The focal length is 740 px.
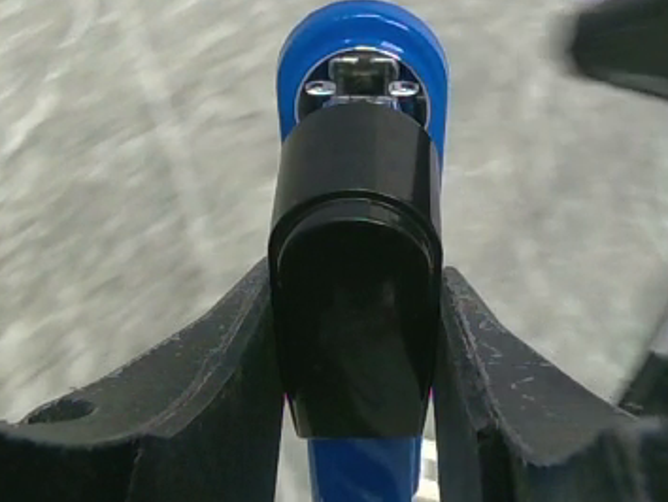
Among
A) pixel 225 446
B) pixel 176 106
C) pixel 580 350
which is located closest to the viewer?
pixel 225 446

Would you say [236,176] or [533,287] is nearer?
[236,176]

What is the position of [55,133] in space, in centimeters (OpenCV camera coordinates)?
(-14.5, -6.2, 39.5)

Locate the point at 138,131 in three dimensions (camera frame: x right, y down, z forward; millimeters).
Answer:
(-108, -67, 416)

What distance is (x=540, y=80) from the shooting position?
0.581 meters

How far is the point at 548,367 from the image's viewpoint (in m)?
0.092

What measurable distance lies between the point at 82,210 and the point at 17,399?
0.317 ft

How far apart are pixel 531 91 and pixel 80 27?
0.335 meters

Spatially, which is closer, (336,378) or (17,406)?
(336,378)

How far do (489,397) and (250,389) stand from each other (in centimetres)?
4.0

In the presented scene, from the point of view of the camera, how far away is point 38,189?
15.02 inches

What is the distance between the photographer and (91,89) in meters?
0.412

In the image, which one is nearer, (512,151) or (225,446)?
(225,446)

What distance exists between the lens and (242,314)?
0.115 meters

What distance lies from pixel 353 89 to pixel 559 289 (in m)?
0.388

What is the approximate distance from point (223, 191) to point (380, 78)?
0.281m

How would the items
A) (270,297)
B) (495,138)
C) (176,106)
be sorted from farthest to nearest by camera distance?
(495,138), (176,106), (270,297)

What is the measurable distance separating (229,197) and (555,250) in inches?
9.40

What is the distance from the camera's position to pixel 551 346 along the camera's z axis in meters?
0.485

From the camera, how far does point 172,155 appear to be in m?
0.419

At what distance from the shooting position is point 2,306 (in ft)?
1.169

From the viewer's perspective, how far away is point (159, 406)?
8.1 centimetres

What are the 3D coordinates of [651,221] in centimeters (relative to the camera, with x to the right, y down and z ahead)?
(25.7, -2.3, 57.7)
